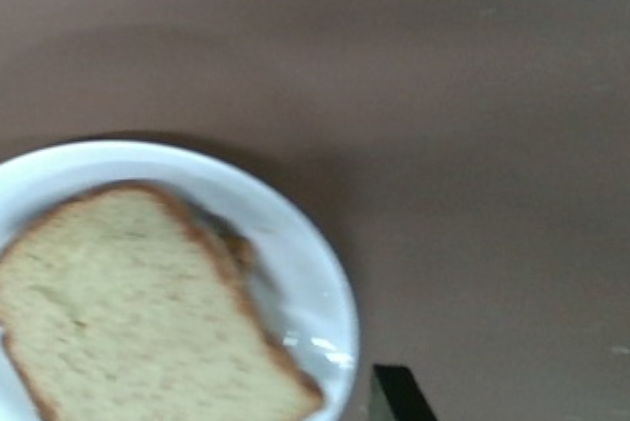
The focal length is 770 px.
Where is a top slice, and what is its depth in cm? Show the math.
Pixel: (148, 364)
Edge pixels: (37, 405), (238, 275)
Apparent size = √((238 - 37)² + (405 - 275)²) = 239 px
True size ≈ 10.7 cm
Depth = focal length × true size / apparent size = 770 × 10.7 / 239 = 34.5 cm
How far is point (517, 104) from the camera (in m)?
0.363
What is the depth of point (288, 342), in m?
0.380
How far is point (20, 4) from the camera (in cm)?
35.0
